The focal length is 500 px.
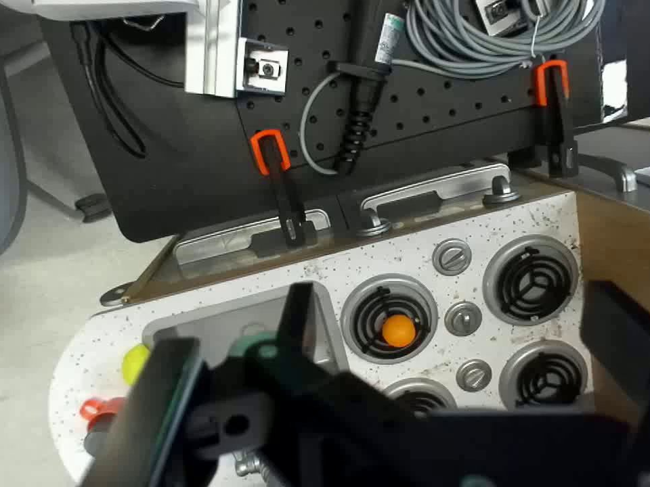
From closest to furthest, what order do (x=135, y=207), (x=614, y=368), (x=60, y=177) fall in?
(x=614, y=368) → (x=135, y=207) → (x=60, y=177)

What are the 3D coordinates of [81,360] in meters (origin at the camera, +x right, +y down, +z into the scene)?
(-0.317, 0.154, 0.682)

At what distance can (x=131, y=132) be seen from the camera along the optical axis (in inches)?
19.47

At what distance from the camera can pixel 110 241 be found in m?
1.229

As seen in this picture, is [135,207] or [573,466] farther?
[135,207]

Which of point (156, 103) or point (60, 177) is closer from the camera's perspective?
point (156, 103)

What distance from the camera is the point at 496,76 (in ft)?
1.588

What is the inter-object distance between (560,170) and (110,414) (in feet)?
2.036

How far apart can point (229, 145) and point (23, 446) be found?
4.244 ft

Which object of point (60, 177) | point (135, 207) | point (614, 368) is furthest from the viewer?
point (60, 177)

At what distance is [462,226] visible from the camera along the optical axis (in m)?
0.624

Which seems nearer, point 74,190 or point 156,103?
point 156,103

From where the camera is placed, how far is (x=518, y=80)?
0.487 m

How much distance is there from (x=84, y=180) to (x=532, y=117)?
1.023m

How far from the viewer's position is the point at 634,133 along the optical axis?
740 mm

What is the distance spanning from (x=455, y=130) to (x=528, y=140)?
0.083m

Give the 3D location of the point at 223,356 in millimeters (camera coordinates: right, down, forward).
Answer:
(-150, 169, 757)

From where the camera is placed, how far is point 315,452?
0.320 ft

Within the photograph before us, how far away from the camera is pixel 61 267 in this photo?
4.086 ft

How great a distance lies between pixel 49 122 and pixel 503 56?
103.4cm

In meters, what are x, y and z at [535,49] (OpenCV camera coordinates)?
(0.202, -0.187, 0.463)

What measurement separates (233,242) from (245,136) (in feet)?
0.964

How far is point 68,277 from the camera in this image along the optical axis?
1252mm
